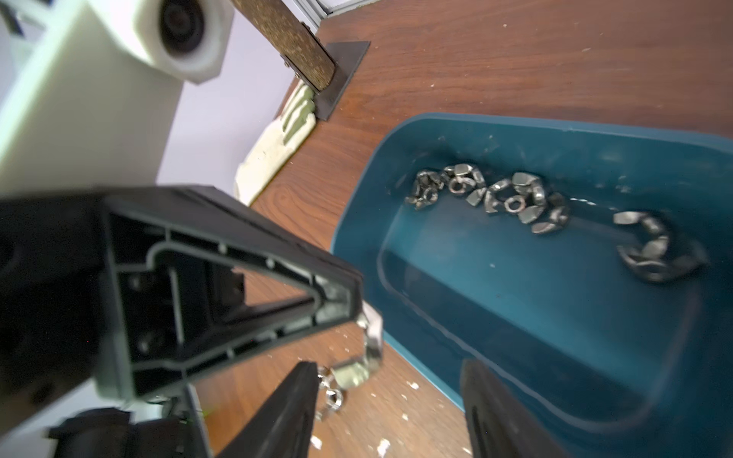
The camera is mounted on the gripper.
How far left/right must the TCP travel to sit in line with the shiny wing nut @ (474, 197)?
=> right 8.5 centimeters
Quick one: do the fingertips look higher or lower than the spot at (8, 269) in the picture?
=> lower
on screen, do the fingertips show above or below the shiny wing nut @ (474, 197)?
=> below
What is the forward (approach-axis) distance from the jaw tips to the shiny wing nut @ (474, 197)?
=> roughly 15.7 centimeters
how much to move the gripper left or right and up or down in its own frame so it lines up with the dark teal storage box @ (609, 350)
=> right 14.0 centimeters and down 4.3 centimeters
